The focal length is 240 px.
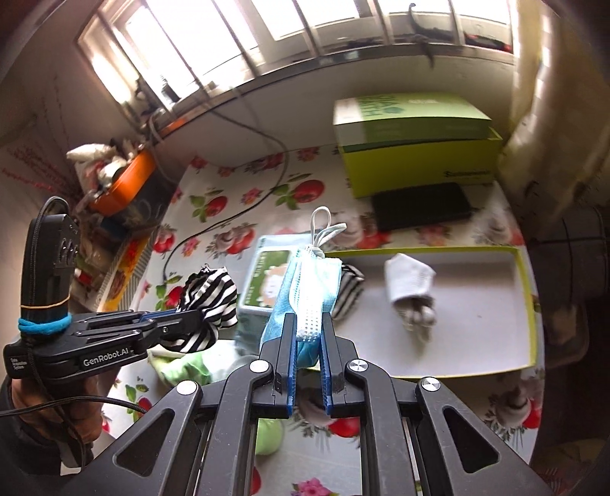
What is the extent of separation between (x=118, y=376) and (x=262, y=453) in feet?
1.418

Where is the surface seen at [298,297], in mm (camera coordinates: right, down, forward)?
(-3, 21, 131)

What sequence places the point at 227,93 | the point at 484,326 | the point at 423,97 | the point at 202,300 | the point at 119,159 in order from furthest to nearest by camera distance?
the point at 119,159, the point at 227,93, the point at 423,97, the point at 484,326, the point at 202,300

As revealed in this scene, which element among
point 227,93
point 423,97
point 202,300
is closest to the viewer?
point 202,300

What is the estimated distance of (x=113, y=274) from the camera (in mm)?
617

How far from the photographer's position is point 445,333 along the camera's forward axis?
0.231 m

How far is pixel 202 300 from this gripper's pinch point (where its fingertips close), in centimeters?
10.3

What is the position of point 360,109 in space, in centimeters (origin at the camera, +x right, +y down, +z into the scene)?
(8.7, -23.3, 30.5)

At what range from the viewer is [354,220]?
0.375m

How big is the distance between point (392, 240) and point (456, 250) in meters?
0.101

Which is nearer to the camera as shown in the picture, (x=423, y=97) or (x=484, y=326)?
(x=484, y=326)

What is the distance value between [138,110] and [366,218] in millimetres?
721

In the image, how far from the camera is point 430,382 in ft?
0.198

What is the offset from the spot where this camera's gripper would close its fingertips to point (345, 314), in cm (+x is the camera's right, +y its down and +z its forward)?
(4.9, 3.2, 15.3)

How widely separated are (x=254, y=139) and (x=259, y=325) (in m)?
0.460

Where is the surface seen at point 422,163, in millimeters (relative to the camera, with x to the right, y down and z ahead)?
(186, -150, 313)

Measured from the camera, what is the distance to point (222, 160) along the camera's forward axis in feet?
1.953

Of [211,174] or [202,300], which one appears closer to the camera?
[202,300]

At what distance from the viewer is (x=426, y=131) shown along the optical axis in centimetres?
26.6

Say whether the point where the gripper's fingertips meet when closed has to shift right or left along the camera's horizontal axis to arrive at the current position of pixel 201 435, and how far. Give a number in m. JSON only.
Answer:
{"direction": "left", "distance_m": 0.033}

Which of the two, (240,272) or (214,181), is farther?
(214,181)

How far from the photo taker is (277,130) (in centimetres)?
49.5

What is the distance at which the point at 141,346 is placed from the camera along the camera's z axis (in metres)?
0.117

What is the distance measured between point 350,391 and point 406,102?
1.315 ft

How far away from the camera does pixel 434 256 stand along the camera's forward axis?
10.66 inches

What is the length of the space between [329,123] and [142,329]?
0.506m

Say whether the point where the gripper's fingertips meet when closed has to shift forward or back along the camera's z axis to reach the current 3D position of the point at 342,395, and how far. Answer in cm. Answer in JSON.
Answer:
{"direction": "back", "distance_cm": 6.3}
